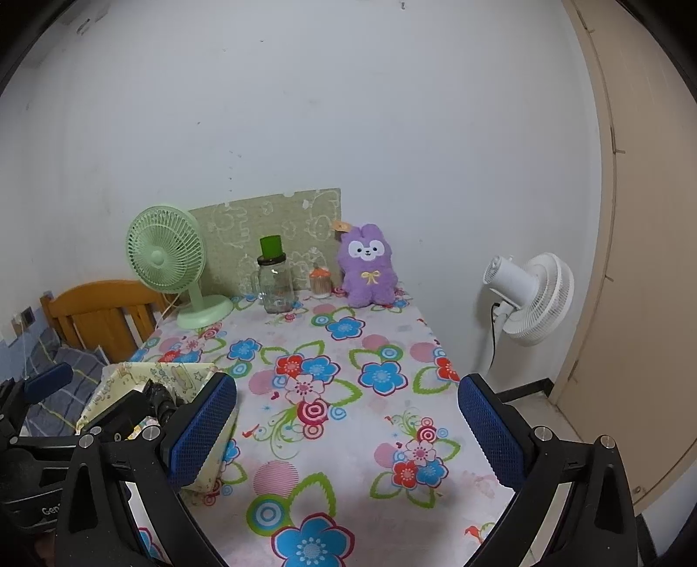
* **distance camera to pixel <371, 418>:** 34.9 centimetres
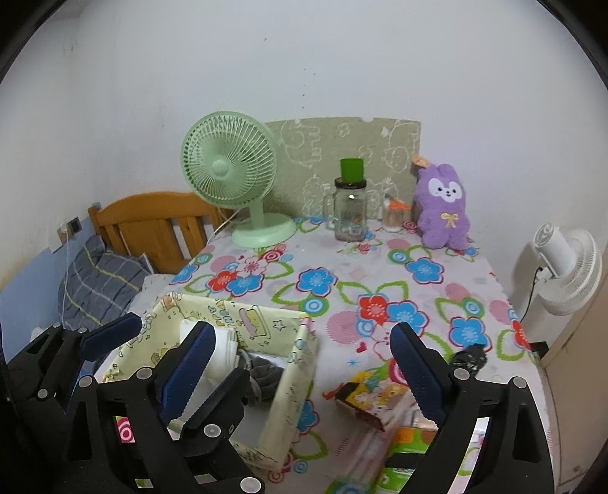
* **distance camera to pixel <126, 307>:** 68.9 centimetres
